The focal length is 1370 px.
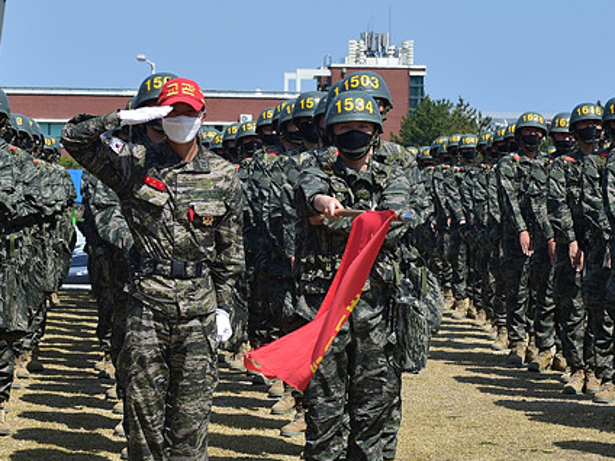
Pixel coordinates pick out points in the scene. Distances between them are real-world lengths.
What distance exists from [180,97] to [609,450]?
550cm

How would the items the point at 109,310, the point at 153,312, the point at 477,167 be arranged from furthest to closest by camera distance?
the point at 477,167, the point at 109,310, the point at 153,312

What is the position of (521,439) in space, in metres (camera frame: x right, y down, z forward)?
(1.89, 1.86, 12.30)

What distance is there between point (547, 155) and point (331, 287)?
10726 mm

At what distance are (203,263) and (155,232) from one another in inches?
14.1

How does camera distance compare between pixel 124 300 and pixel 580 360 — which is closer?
pixel 124 300

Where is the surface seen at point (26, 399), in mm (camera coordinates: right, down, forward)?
(-3001, 1808, 14545)

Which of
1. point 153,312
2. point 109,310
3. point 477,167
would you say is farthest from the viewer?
point 477,167

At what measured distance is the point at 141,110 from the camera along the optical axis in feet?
26.6

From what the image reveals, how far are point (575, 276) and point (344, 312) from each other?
761 cm

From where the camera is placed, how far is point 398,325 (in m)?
8.92

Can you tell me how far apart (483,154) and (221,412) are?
11639 millimetres

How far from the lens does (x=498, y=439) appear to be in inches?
484

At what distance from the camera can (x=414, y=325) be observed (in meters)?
9.00

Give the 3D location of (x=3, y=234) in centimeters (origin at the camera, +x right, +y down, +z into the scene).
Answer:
(-217, 3, 966)

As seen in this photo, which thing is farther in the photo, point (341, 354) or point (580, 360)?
point (580, 360)

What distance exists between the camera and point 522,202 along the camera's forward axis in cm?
1747

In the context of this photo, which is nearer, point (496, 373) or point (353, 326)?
point (353, 326)

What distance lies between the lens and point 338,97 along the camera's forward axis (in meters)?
8.99

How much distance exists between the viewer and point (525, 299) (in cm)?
1809

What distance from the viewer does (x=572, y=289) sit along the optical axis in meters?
15.6

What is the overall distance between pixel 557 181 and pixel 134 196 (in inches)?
318

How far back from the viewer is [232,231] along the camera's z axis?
28.6 feet
